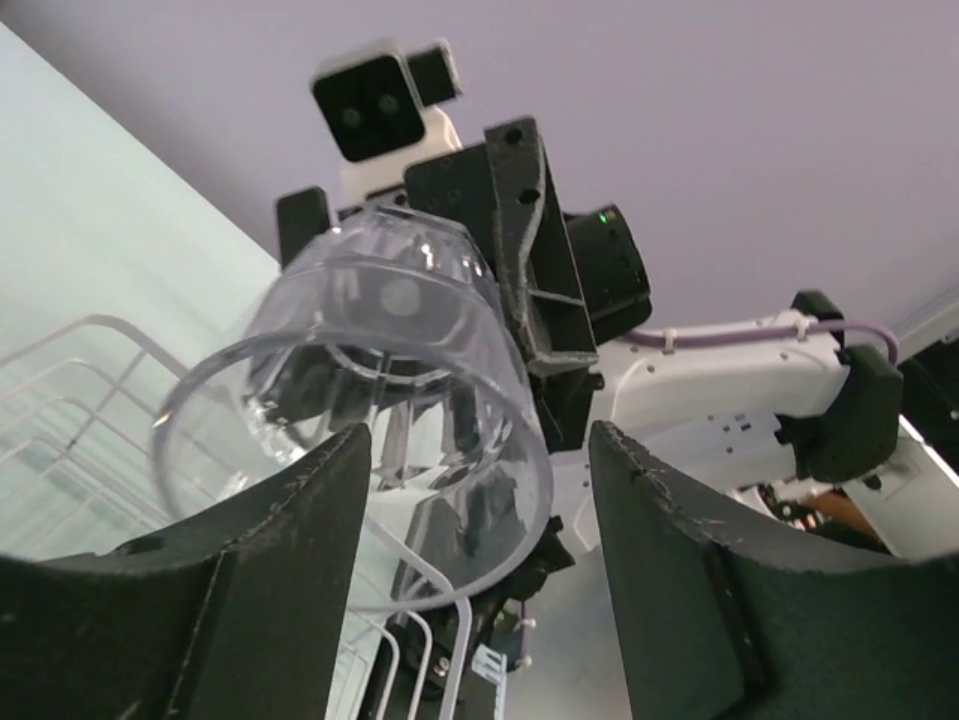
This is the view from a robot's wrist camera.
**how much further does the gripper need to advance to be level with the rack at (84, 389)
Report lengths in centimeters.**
17.6 cm from the fingertips.

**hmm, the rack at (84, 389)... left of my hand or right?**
From what I can see, left.

